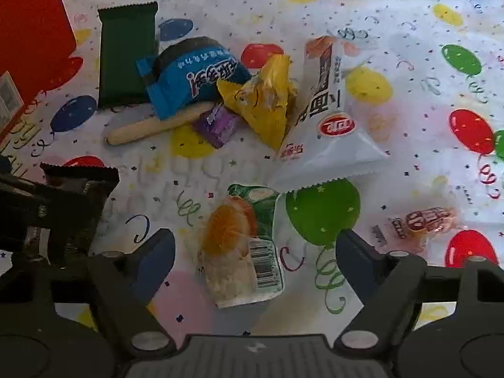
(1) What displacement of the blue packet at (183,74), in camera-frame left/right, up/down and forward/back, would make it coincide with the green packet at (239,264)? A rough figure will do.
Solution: right 4 centimetres, then down 10 centimetres, then back 8 centimetres
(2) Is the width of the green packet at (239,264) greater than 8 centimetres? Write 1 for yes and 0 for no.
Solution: 0
